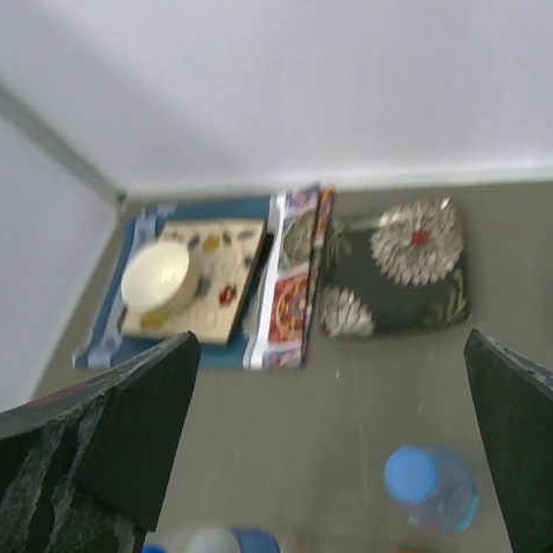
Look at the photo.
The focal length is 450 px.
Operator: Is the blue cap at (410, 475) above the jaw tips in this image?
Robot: no
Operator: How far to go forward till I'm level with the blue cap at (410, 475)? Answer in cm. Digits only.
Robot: 0.8
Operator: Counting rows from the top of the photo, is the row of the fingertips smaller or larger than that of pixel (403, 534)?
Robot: smaller
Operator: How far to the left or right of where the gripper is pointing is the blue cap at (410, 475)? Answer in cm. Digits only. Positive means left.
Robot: -4.7
